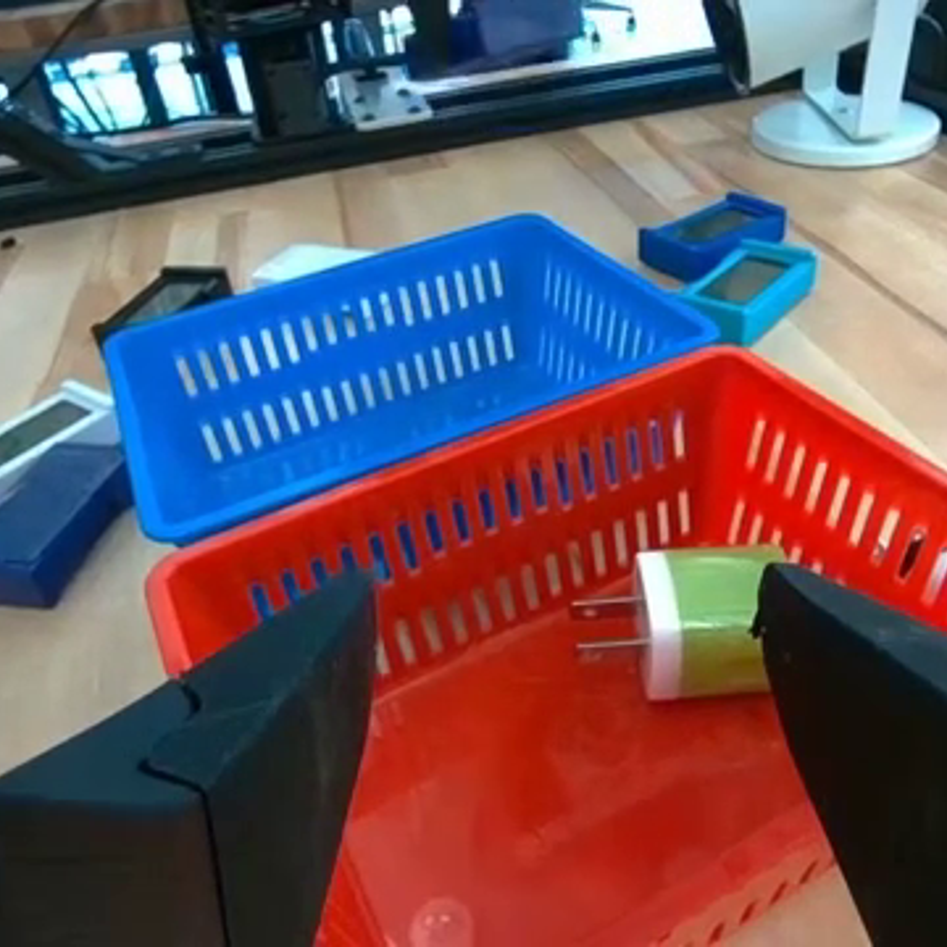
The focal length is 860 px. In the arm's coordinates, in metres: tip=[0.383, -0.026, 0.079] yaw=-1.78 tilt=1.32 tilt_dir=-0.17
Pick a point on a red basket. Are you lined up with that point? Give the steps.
Red basket: at (582, 816)
Where the gripper would land if lowered vertically: below the picture
Gap right in the picture ≈ -0.007 m
Gap up in the picture ≈ 0.031 m
Picture right, in the arm's axes = (cos(yaw), sin(yaw)) = (cos(-1.78), sin(-1.78)) = (-0.208, -0.978)
Picture up, in the arm's axes = (-sin(yaw), cos(yaw)) = (0.978, -0.208)
Move = gap right × picture right + gap up × picture up = -0.007 × (-0.208, -0.978) + 0.031 × (0.978, -0.208) = (0.032, 0.000) m
Goal = tip + move = (0.383, -0.026) + (0.032, 0.000) = (0.415, -0.026) m
Distance to move = √(0.032² + 0.000²) = 0.032 m
Lined up (within 0.02 m)? 0.032 ≥ 0.02, so no
